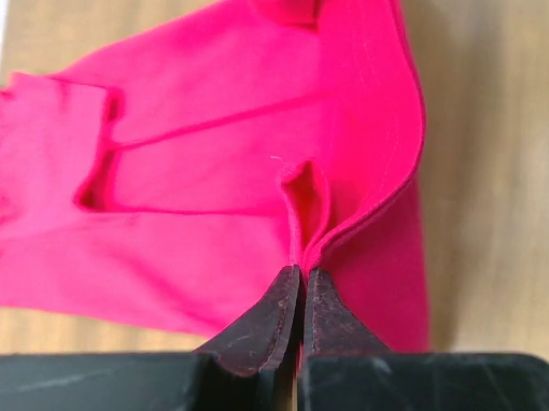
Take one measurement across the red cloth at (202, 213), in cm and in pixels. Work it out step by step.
Actual size: about 25.4 cm
Opposite edges: (202, 10), (202, 334)
Size in the image = 334 - 10 = 324 px
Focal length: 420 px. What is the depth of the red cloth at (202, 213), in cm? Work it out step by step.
Depth = focal length * actual size / size in the image = 420 * 25.4 / 324 = 32.9 cm
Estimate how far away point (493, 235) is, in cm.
22.7
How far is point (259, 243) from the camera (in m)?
0.287
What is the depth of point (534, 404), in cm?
3.2
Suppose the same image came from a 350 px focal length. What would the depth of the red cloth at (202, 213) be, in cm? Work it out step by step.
Depth = focal length * actual size / size in the image = 350 * 25.4 / 324 = 27.4 cm
